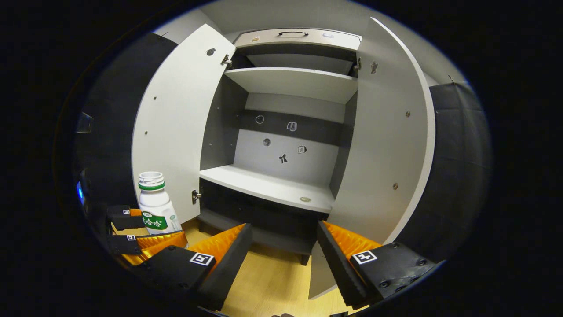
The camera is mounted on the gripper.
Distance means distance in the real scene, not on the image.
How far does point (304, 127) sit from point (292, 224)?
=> 50.0 centimetres.
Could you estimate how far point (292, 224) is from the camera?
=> 57.5 centimetres.
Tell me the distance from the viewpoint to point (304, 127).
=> 60.1 centimetres.
